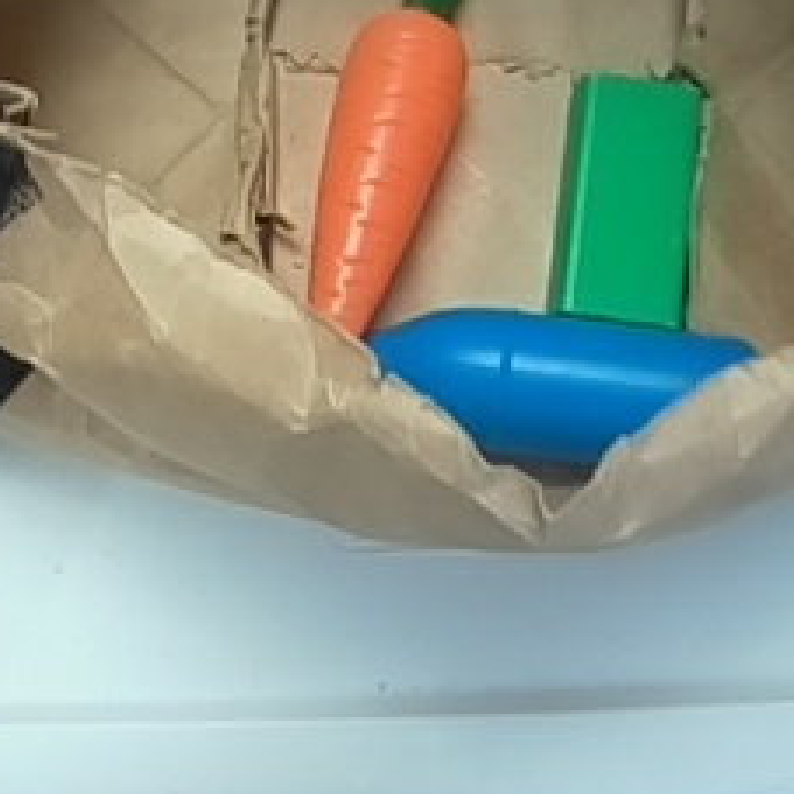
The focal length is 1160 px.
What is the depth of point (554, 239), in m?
0.28
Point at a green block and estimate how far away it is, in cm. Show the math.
Location: (634, 131)
Edge pixels: (617, 319), (639, 83)
Apparent span = sqrt((639 - 617)**2 + (319 - 83)**2) = 237 px
Actual span ~ 5.9 cm
Depth = focal length * actual span / apparent span = 1160 * 5.9 / 237 = 28.9 cm
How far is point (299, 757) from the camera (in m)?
0.28
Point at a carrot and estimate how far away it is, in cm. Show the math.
Location: (397, 113)
Edge pixels: (338, 96), (451, 134)
Apparent span = sqrt((451 - 338)**2 + (134 - 96)**2) = 119 px
Actual span ~ 2.8 cm
Depth = focal length * actual span / apparent span = 1160 * 2.8 / 119 = 27.3 cm
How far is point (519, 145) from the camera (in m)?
0.29
